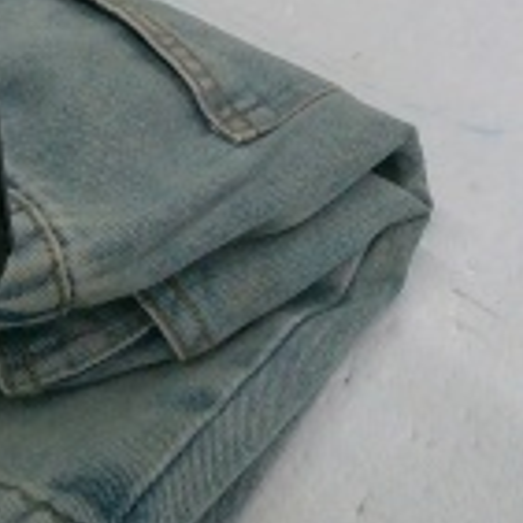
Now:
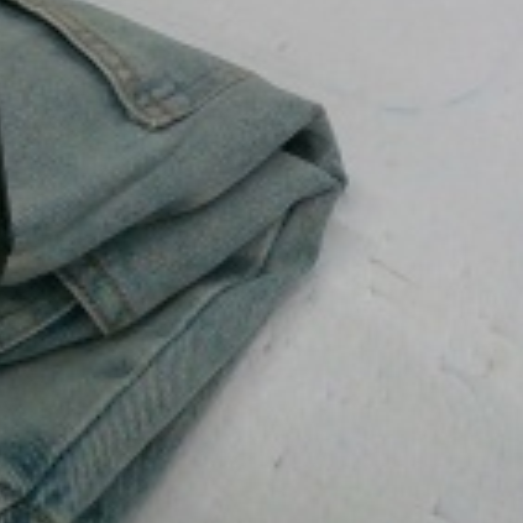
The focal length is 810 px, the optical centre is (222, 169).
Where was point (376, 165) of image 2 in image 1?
[458, 188]
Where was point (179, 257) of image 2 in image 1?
[262, 282]
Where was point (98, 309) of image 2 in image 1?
[175, 334]
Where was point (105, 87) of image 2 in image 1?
[186, 96]
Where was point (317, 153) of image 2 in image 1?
[404, 176]
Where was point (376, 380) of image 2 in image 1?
[464, 423]
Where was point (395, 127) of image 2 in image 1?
[477, 149]
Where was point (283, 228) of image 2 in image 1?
[368, 254]
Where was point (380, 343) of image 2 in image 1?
[467, 382]
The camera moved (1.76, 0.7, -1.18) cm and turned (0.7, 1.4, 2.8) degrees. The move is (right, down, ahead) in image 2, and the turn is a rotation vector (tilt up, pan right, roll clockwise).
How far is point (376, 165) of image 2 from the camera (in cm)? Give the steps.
Same point in image 1: (458, 188)
Lens distortion: small
With the camera's turn undone = (458, 188) rotated by (-0.7, -1.4, -2.8) degrees = (438, 187)
Disparity in x = 438 - 376 = 62 px
Pixels from centre = 438 - 222 = 216 px
Depth = (focal length · move right - pixels from centre · move ahead) / disparity = (810 · 1.76 - 216 · (-1.18)) / 62 = (1425.6 - (-254.88)) / 62 = 1680.48 / 62 = 27.1 cm
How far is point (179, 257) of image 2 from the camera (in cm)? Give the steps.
Same point in image 1: (262, 282)
Lens distortion: small
With the camera's turn undone = (262, 282) rotated by (-0.7, -1.4, -2.8) degrees = (248, 290)
Disparity in x = 248 - 179 = 69 px
Pixels from centre = 248 - 222 = 26 px
Depth = (focal length · move right - pixels from centre · move ahead) / disparity = (810 · 1.76 - 26 · (-1.18)) / 69 = (1425.6 - (-30.68)) / 69 = 1456.28 / 69 = 21.1 cm
